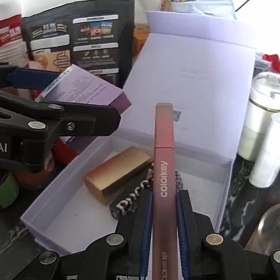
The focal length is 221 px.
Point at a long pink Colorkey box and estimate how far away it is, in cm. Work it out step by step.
Position in the image: (163, 180)
Endpoints: (152, 204), (175, 204)
Size in the image = 175 - 152 = 23 px
True size ≈ 1.2 cm
Distance = focal length × true size / size in the image = 221 × 1.2 / 23 = 11.5 cm
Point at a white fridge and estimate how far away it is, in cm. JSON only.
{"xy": [258, 12], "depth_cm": 74.9}
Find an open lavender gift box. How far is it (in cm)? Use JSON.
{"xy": [54, 216], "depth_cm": 28.3}
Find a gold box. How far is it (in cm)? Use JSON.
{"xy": [117, 176], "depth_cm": 31.0}
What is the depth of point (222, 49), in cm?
38.5
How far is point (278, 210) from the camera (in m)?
0.19
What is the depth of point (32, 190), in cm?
32.2
